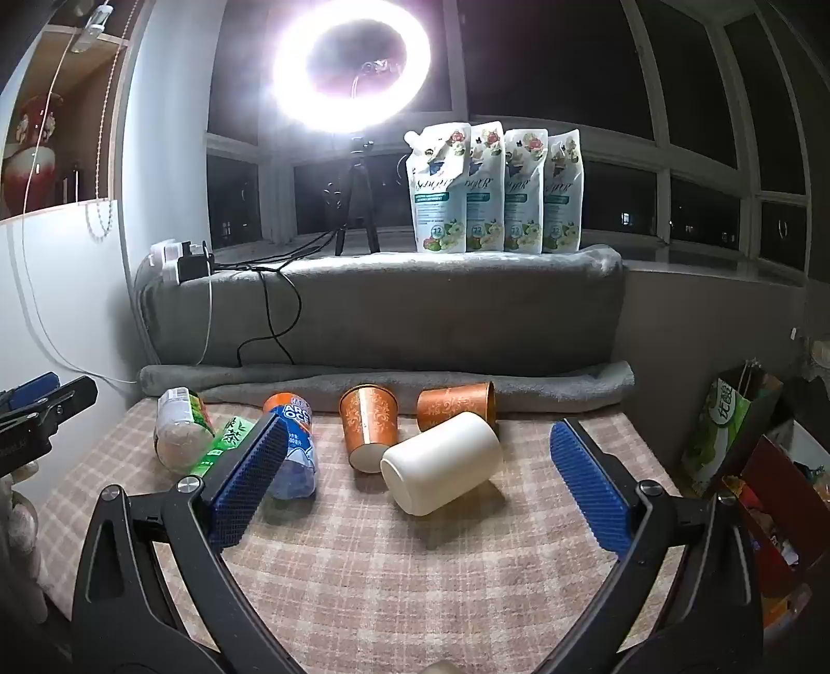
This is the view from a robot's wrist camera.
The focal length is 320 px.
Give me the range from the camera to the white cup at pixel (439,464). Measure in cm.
24.6 cm.
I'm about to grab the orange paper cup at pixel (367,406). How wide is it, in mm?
57 mm.
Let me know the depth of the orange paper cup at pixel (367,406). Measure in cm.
33.3 cm.
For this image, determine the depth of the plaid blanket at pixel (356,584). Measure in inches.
7.4 in.
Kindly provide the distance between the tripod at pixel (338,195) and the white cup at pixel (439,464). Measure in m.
0.396 m.
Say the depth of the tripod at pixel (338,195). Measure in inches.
17.6 in.
